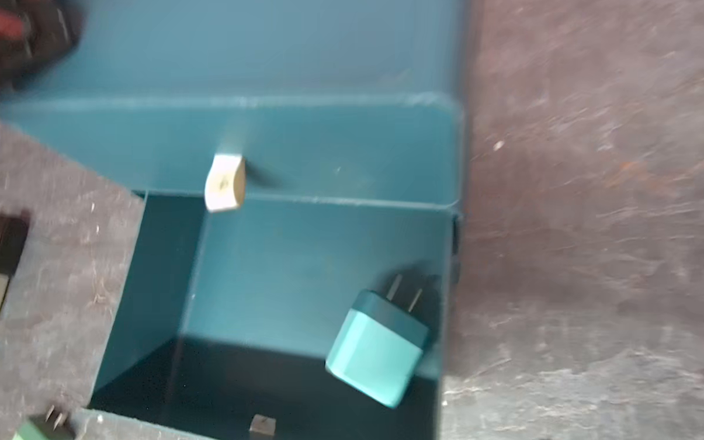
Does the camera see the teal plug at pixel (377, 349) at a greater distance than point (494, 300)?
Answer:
Nope
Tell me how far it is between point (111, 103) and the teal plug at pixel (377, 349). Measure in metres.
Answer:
0.159 metres
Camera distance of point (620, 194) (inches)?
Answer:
11.9 inches
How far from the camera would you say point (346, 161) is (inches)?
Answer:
5.9 inches
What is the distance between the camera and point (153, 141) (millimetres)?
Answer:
163 millimetres
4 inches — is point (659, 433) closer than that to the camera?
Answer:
Nope
